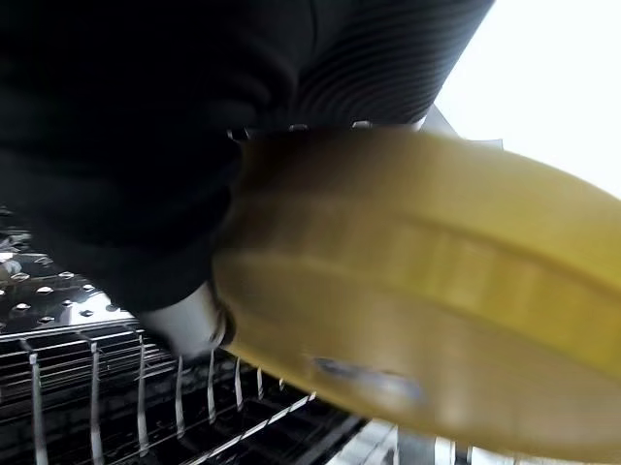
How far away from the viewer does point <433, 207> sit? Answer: around 6.9 cm
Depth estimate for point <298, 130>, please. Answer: around 7.6 cm
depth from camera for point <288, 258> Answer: around 7.7 cm
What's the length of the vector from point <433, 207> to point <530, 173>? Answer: around 2.4 cm
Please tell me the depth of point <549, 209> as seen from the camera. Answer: around 6.6 cm
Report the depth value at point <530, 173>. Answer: around 6.9 cm
